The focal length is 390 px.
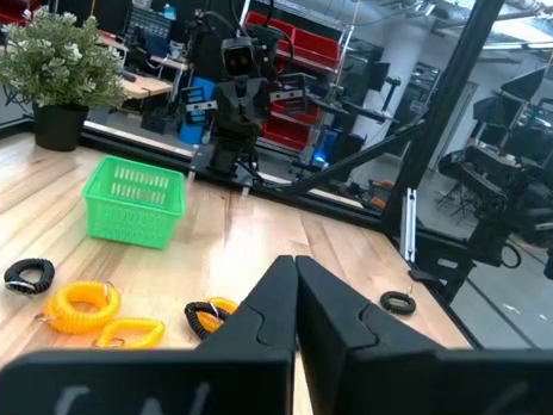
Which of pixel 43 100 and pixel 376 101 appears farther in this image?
pixel 376 101

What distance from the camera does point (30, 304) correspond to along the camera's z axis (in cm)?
31.4

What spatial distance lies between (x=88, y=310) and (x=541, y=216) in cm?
82.4

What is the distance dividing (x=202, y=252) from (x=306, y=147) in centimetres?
403.5

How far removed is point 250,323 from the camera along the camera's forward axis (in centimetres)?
6.6

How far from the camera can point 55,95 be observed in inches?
22.71

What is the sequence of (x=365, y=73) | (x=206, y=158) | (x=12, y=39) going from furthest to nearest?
(x=365, y=73), (x=206, y=158), (x=12, y=39)

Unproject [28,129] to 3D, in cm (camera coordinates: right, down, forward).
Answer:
(-45.6, -14.3, 68.4)

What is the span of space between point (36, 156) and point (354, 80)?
423.1 centimetres

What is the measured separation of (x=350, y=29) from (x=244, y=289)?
471.4 centimetres

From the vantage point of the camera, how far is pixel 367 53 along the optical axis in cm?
450.2

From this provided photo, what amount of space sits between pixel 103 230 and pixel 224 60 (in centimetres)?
30.9

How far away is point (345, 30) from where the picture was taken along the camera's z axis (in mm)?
4600

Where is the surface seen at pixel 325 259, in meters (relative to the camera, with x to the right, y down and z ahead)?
(0.076, 0.081, 0.606)

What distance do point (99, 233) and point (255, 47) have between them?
0.35 m

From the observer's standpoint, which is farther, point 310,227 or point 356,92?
point 356,92

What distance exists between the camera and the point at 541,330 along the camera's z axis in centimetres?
279.6

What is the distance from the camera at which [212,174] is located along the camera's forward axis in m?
0.75

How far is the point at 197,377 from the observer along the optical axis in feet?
0.11

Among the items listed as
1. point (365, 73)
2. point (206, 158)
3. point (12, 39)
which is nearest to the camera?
point (12, 39)

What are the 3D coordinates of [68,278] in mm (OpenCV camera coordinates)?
(-200, 68, 361)

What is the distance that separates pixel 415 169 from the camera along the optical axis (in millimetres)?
777

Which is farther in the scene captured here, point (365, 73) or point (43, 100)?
point (365, 73)
